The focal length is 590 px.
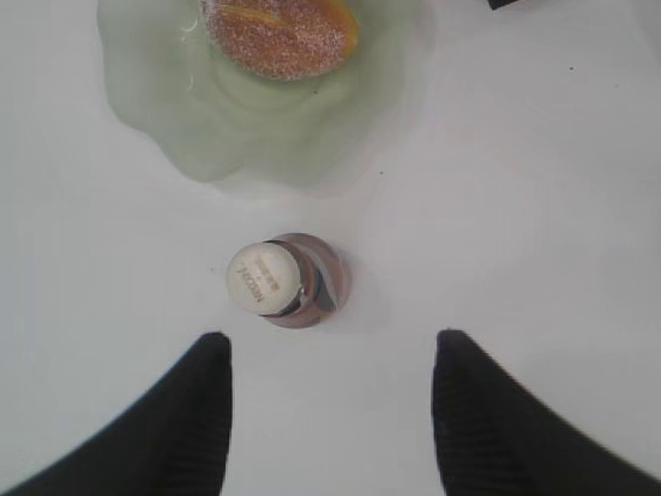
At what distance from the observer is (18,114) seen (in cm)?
45.9

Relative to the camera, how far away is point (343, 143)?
41.1 centimetres

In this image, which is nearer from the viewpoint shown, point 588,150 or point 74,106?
point 588,150

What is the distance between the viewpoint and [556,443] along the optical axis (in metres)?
0.081

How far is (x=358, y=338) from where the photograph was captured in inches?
16.46

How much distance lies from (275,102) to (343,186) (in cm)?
8.1

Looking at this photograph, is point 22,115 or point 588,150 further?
point 22,115

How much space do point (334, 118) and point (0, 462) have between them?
0.350 metres

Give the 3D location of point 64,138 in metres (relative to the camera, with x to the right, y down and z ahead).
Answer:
(-0.206, -0.085, 0.453)

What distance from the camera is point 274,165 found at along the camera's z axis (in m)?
0.401

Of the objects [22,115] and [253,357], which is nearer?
[253,357]

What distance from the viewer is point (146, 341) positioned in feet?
1.426

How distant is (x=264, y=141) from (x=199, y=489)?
1.127ft

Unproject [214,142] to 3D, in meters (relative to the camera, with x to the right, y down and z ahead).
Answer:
(-0.082, -0.074, 0.409)

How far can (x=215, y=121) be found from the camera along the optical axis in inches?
16.81

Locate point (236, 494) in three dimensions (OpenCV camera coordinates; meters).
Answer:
(-0.065, 0.170, 0.420)

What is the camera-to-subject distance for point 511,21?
42.2 centimetres

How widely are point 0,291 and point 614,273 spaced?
44.3 cm

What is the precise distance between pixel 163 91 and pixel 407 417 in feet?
0.928

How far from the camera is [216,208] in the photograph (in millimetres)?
436

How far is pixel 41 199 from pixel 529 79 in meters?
0.374
